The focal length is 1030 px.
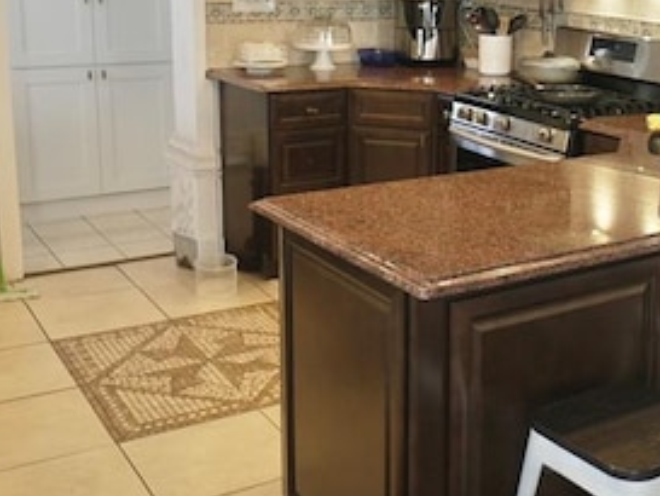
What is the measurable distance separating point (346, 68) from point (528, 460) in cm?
322

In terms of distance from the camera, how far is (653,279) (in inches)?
86.8

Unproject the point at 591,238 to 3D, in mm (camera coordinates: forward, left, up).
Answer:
(2108, -546, 18)

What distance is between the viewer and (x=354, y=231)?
85.7 inches

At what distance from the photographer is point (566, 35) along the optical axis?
4509 mm

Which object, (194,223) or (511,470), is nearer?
(511,470)

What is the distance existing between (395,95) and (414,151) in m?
0.26

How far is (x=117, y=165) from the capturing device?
608cm

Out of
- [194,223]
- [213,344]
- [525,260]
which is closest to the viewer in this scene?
[525,260]

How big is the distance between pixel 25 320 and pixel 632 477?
3.18 meters

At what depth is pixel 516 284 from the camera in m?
2.02

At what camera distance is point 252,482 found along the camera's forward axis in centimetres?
312

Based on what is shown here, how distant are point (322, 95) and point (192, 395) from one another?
149 cm

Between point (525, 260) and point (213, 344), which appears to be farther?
point (213, 344)

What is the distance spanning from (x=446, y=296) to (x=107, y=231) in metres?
4.11

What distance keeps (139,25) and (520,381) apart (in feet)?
14.3

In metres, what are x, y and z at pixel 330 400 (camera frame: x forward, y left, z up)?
(2.37, -0.01, -0.34)

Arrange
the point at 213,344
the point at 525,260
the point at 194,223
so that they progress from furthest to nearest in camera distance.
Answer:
the point at 194,223 > the point at 213,344 > the point at 525,260

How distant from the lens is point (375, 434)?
2.20m

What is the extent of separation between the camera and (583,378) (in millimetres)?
2182

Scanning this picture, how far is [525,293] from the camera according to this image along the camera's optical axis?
6.73 feet

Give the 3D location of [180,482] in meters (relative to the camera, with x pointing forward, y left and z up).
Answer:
(3.14, 0.42, -0.67)

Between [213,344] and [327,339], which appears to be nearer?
[327,339]
